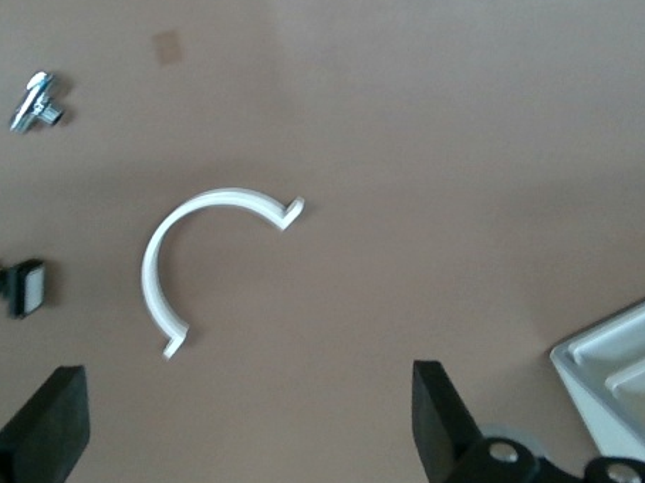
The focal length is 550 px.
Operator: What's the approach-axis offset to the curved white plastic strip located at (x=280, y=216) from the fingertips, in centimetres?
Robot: Approximately 35.6 cm.
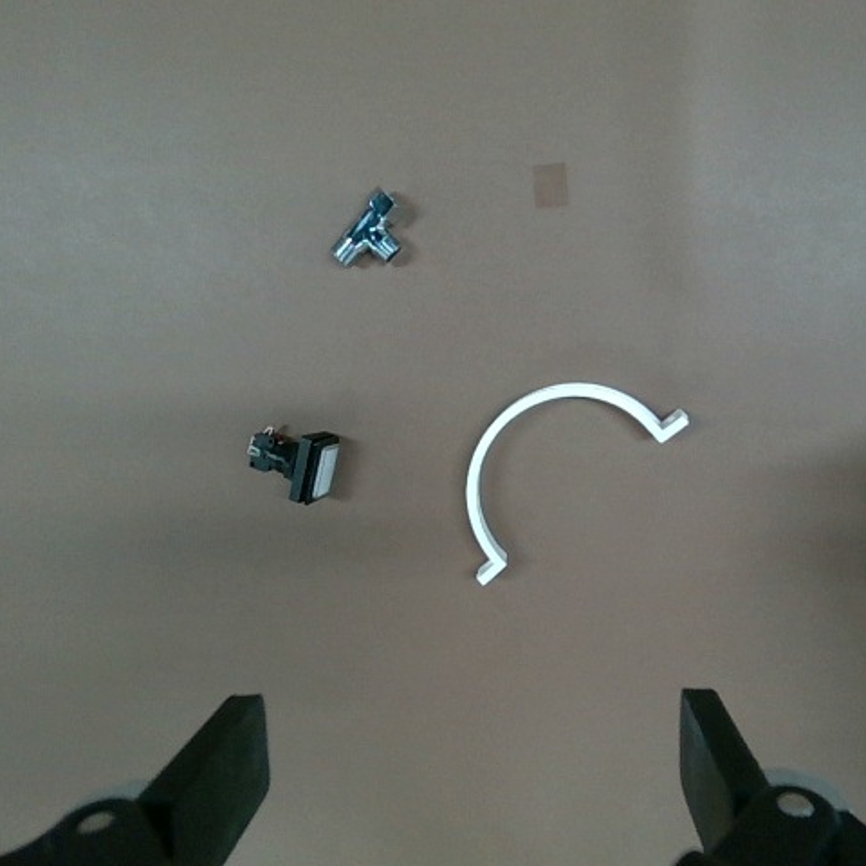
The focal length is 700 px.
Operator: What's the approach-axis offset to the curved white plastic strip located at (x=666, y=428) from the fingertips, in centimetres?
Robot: Approximately 34.7 cm.
